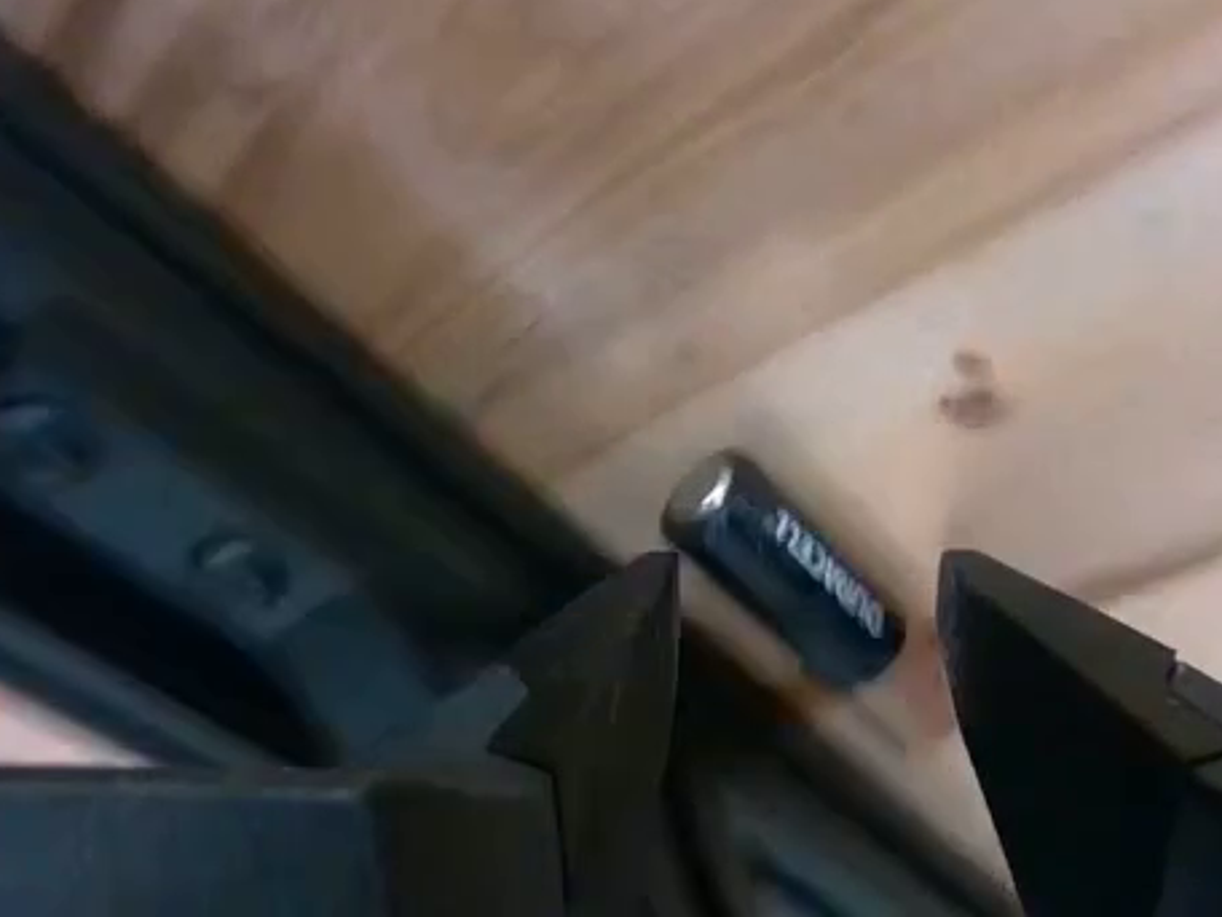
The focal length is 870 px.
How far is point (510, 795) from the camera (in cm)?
4.8
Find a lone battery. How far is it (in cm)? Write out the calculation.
Pixel: (783, 569)
Opposite edges: (748, 608), (822, 535)
Span in the image = √((822 − 748)² + (608 − 535)²) = 104 px
Actual span ≈ 1.4 cm
Distance from the camera = focal length × actual span ÷ span in the image = 870 × 1.4 ÷ 104 = 11.7 cm
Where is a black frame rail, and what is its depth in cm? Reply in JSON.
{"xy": [172, 462], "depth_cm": 9.4}
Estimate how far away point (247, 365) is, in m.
0.099
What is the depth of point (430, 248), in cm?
9.9
